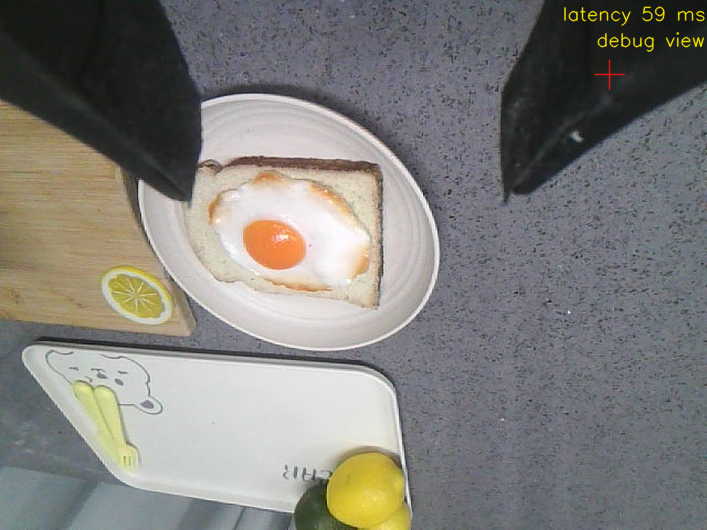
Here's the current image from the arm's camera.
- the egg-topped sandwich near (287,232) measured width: 13.4 centimetres.
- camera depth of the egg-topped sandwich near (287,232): 34.3 centimetres.
